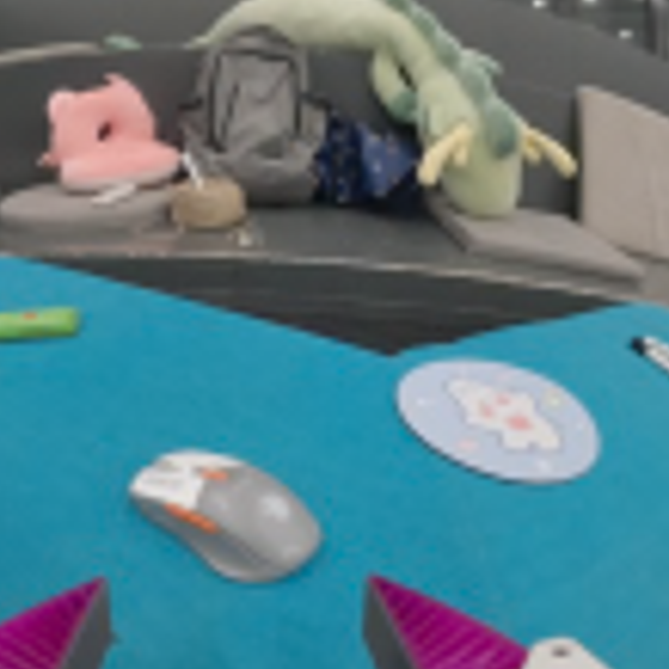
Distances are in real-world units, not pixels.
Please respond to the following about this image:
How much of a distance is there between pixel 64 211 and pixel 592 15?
3147 millimetres

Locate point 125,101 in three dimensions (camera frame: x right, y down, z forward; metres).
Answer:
(-0.497, -0.604, 1.195)

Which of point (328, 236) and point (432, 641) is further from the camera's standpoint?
point (328, 236)

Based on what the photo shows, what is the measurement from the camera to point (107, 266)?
2.758ft

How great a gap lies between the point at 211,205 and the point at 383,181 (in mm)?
409

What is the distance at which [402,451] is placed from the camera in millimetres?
423

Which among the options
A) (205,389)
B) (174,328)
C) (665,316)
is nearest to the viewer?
(205,389)

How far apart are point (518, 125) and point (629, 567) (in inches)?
37.60

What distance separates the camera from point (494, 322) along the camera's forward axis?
94.5 centimetres

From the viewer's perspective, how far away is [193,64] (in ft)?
4.073

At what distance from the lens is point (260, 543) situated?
28.4 cm

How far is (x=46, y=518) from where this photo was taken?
29.9cm

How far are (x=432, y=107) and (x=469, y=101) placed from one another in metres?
0.086

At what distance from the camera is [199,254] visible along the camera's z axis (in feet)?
2.824

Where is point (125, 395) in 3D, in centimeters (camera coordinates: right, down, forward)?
(-18.3, 5.3, 44.8)

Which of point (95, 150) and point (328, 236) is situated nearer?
point (328, 236)

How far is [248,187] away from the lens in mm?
1161

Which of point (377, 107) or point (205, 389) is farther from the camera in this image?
point (377, 107)

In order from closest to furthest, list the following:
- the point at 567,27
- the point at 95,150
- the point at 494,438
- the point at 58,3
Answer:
1. the point at 494,438
2. the point at 95,150
3. the point at 58,3
4. the point at 567,27

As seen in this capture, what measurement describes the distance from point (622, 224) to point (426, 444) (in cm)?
129.8

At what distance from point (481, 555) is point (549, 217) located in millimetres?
1298

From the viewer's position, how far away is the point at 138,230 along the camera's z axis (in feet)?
3.233

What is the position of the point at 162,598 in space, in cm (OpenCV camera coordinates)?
(-9.2, 14.6, 26.1)
